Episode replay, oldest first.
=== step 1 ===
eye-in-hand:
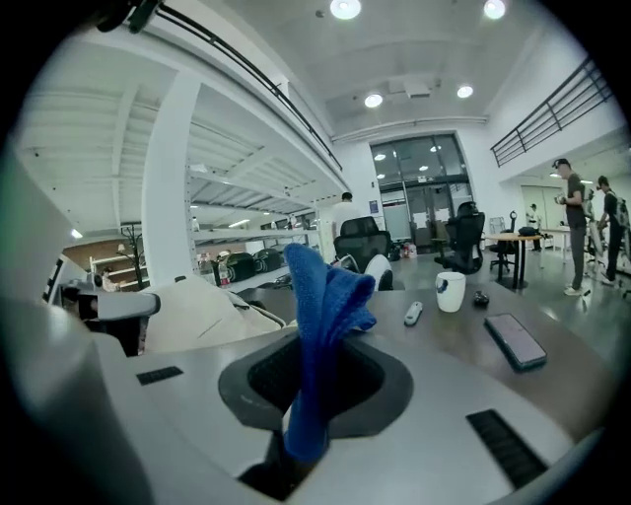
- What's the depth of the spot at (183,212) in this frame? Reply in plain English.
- As far as I can tell, the spot at (183,212) is 0.63 m from the camera.
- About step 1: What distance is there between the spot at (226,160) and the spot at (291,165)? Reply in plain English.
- The distance from the spot at (226,160) to the spot at (291,165) is 1.26 m.
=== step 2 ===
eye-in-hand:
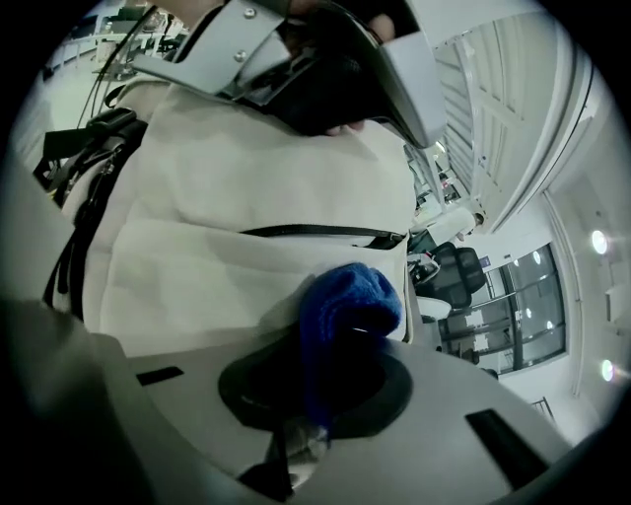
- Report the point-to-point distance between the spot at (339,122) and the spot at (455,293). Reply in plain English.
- The spot at (455,293) lies at a distance from the spot at (339,122) of about 1.30 m.
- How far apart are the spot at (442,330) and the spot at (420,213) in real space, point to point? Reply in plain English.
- The direct distance between the spot at (442,330) and the spot at (420,213) works out to 4.39 m.
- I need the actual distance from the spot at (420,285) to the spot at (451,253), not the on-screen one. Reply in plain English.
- The spot at (451,253) lies at a distance from the spot at (420,285) of about 0.35 m.
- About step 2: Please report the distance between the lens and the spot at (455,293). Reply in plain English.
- The depth of the spot at (455,293) is 0.85 m.
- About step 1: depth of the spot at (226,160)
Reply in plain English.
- The spot at (226,160) sits 2.03 m from the camera.
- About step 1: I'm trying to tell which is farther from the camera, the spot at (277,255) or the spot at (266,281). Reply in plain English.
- Given the spot at (277,255) and the spot at (266,281), the farther one from the lens is the spot at (277,255).
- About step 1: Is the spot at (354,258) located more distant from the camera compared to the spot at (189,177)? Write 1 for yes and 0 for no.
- 1
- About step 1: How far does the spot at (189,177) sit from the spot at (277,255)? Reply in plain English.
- A string stretched from the spot at (277,255) to the spot at (189,177) would measure 1.17 m.
